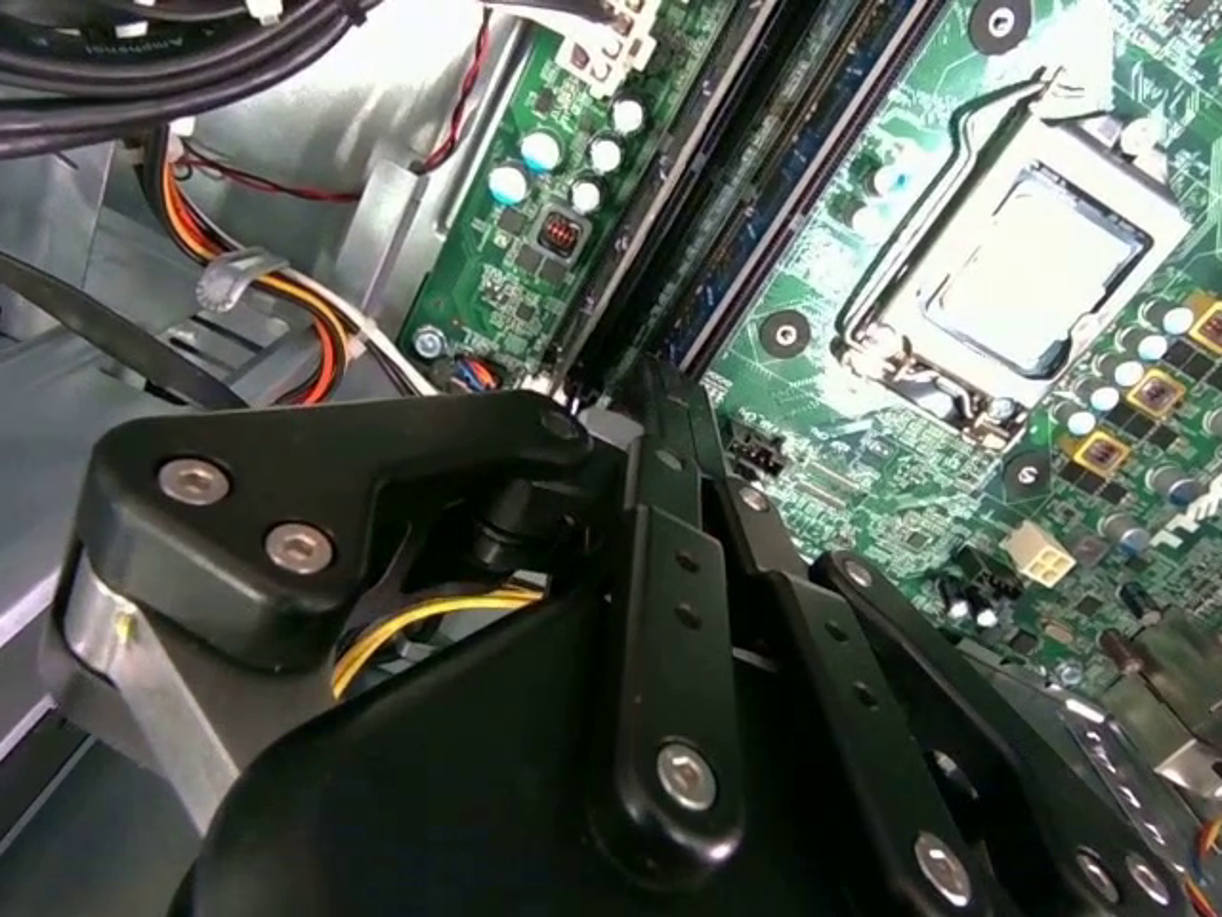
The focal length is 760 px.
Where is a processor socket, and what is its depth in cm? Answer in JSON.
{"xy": [1041, 230], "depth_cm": 16.3}
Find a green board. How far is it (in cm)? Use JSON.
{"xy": [881, 482], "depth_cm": 19.8}
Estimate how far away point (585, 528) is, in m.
0.117
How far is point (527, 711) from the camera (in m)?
0.072
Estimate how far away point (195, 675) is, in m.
0.069
